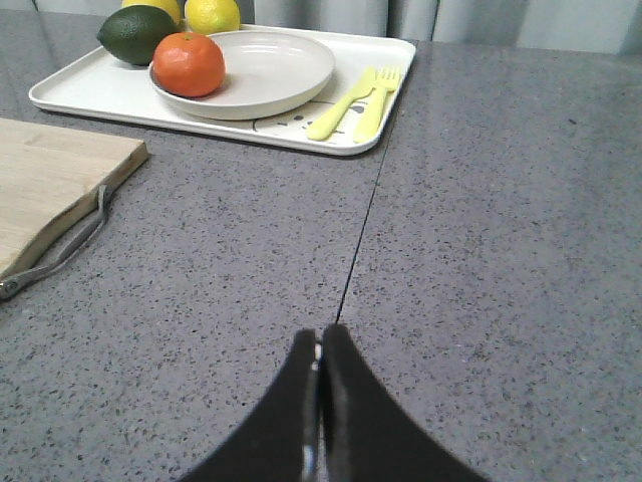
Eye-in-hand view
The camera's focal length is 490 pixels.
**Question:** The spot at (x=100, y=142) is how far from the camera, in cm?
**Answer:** 44.1 cm.

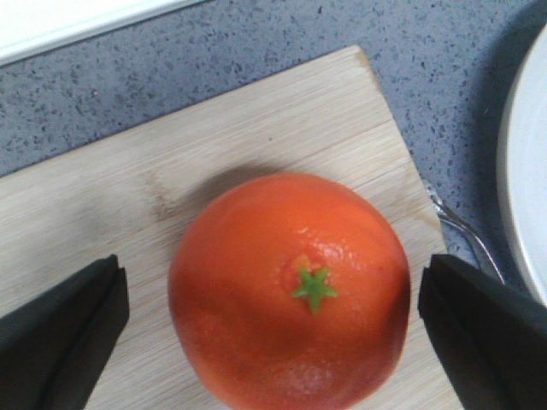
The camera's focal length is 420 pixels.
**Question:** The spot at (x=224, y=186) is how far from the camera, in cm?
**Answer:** 15.6 cm.

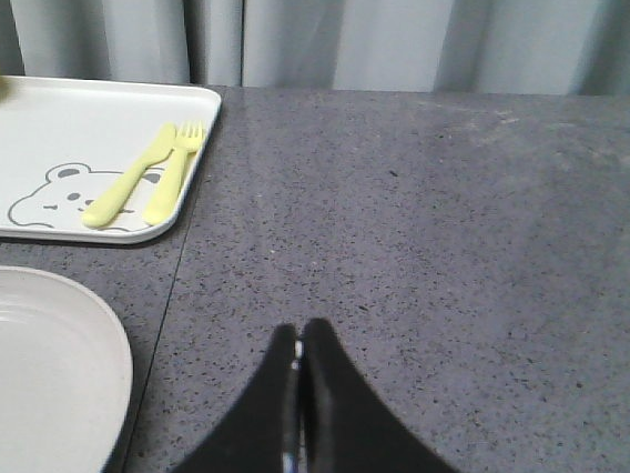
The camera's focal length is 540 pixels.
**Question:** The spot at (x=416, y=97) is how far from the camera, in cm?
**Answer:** 64.4 cm.

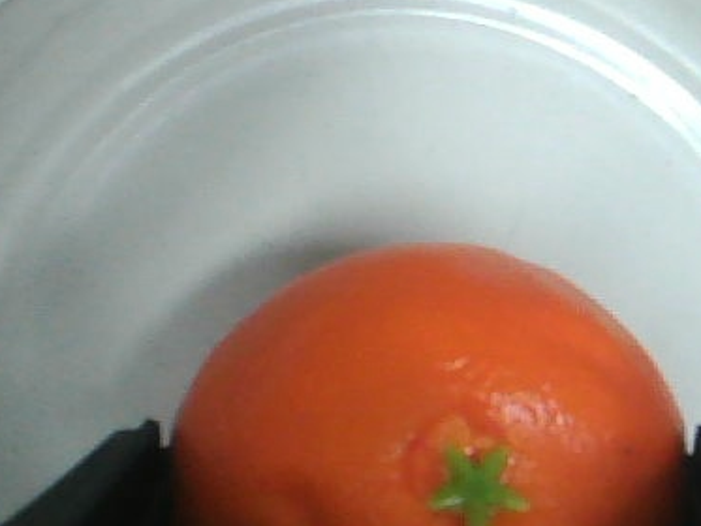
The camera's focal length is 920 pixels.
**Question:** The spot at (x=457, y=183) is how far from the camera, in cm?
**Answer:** 17.9 cm.

